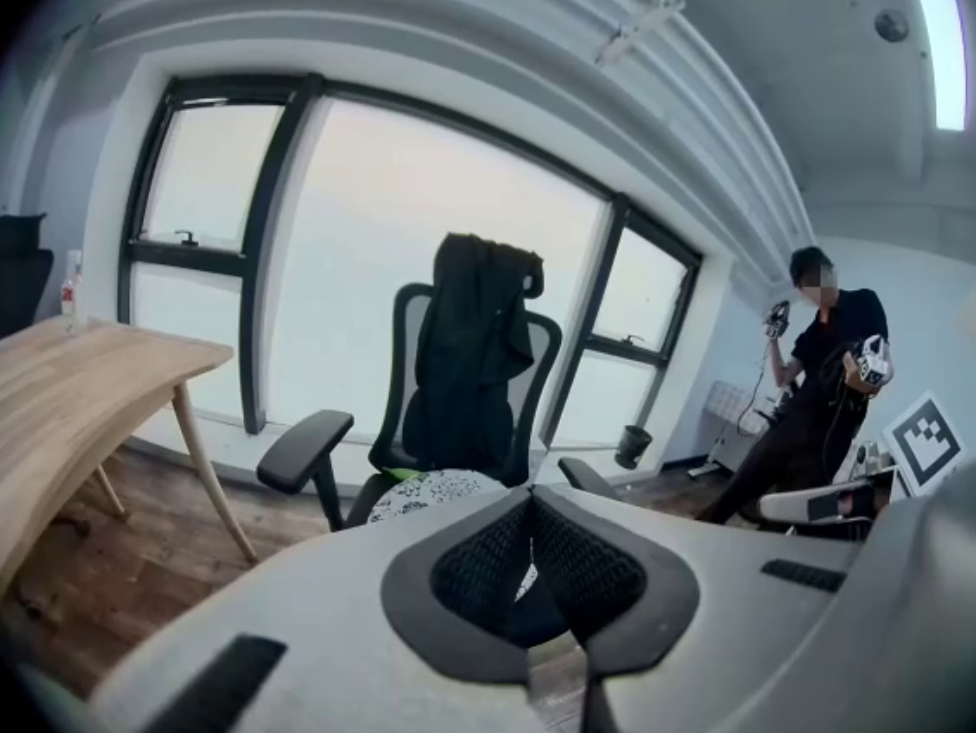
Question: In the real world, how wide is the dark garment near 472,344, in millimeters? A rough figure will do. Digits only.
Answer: 322

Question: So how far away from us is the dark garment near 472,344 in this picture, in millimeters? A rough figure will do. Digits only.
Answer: 728

